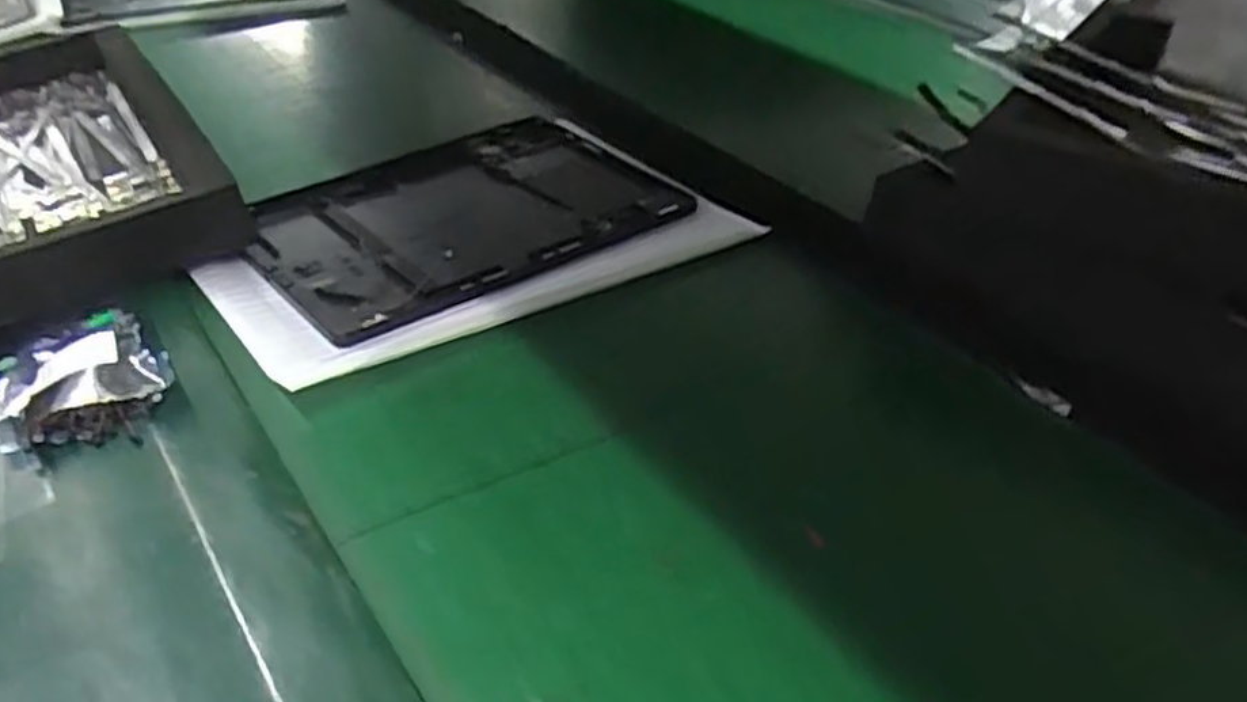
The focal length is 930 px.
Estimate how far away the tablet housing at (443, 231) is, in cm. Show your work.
Edge pixels: (245, 256), (696, 202)
Real span: about 26.3 cm
Span in the image = sqrt((696 - 245)^2 + (256 - 202)^2) = 454 px
Distance from the camera = focal length * real span / span in the image = 930 * 26.3 / 454 = 53.9 cm
